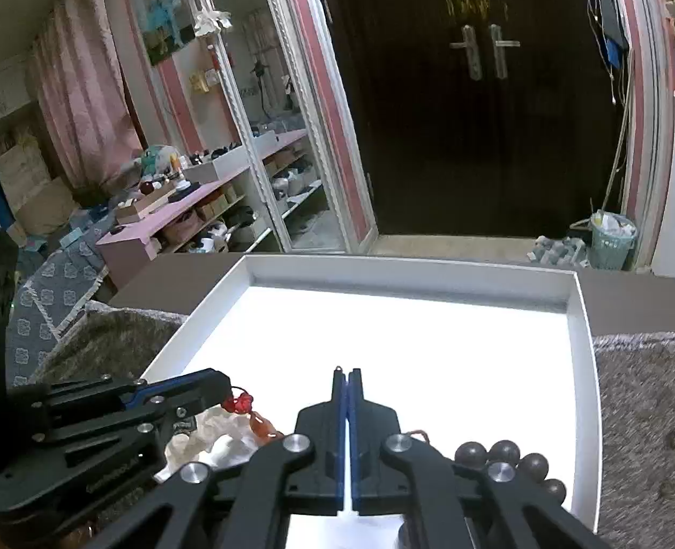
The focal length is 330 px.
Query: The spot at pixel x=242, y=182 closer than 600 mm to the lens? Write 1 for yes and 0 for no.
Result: 0
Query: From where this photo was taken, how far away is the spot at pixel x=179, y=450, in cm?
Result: About 18.7 cm from the camera.
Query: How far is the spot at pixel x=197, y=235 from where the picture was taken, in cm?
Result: About 146.5 cm.
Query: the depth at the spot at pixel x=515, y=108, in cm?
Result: Roughly 124.7 cm.
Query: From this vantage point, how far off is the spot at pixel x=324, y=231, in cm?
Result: The spot at pixel x=324, y=231 sits about 206.1 cm away.
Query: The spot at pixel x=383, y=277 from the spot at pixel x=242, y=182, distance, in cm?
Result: roughly 150.8 cm
